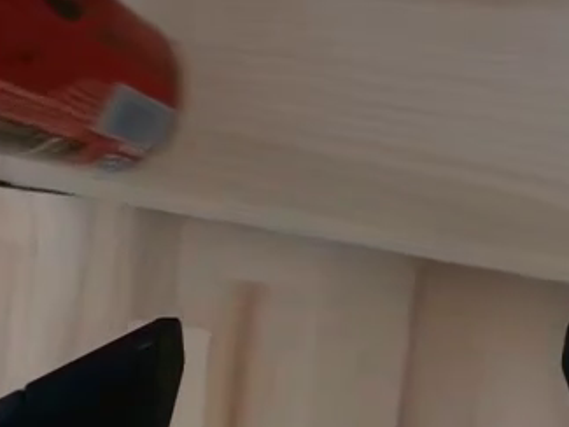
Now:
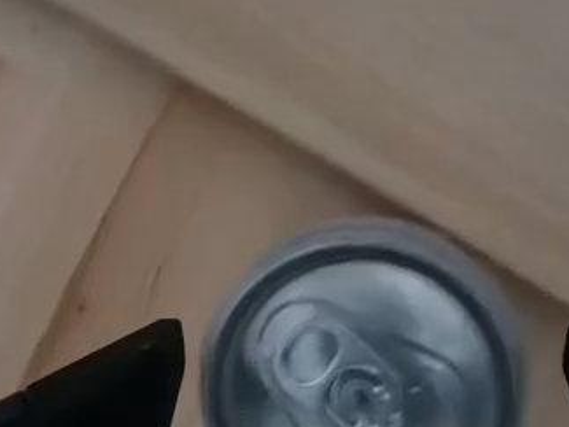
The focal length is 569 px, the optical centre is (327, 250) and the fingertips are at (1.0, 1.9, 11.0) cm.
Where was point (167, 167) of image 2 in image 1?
[444, 341]
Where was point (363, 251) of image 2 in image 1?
out of view
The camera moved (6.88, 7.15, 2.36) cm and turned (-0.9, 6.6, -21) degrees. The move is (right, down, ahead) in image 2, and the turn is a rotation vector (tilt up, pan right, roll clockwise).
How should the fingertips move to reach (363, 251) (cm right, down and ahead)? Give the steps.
Same point in image 1: out of view, so can't triangulate
Depth by eye ≈ 9.0 cm
Right of the camera = (x - centre x) · depth / focal length = (363 - 327) · 9.0 / 569 = 0.6 cm
Down from the camera = (y - centre y) · depth / focal length = (251 - 250) · 9.0 / 569 = 0.0 cm
Offset = (right, down, depth) - fingertips = (0.6, 0.0, 9.0) - (1.0, 1.9, 11.0) = (-0.4, -1.9, -2.0) cm
Between the fingers? no
